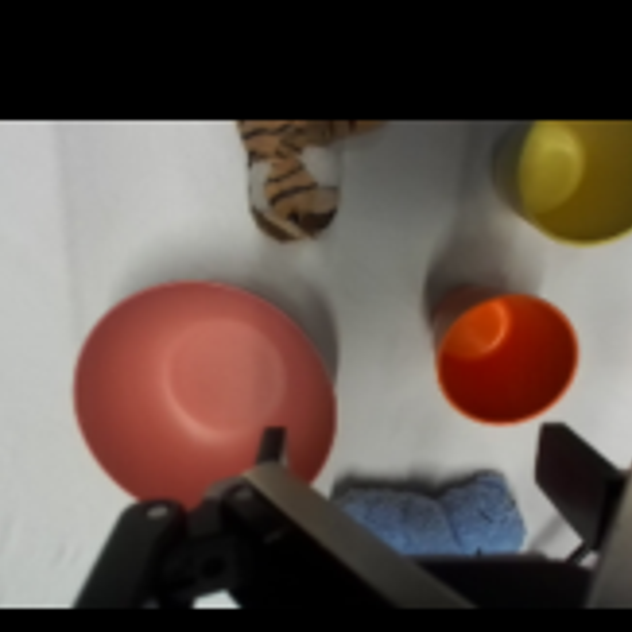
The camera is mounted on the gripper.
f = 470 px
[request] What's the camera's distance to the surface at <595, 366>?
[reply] Close to 33.5 centimetres.
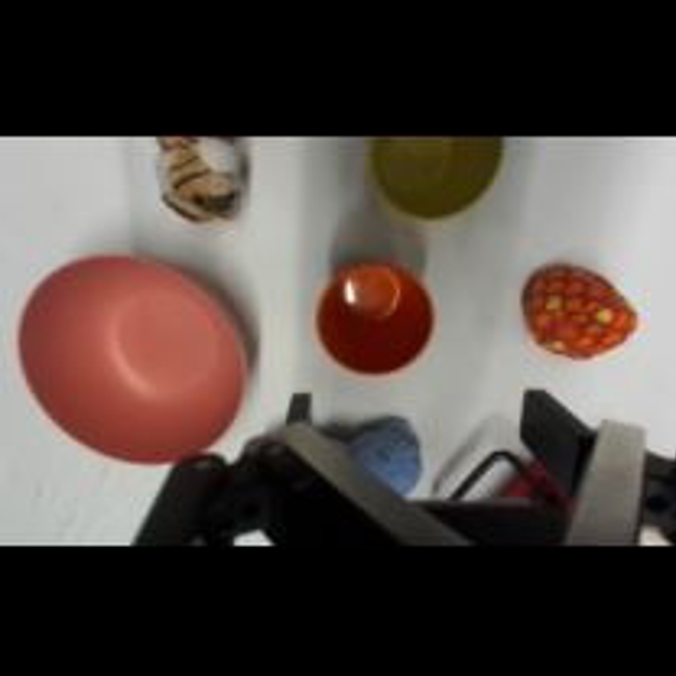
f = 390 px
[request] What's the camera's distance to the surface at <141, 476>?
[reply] Close to 40.1 centimetres.
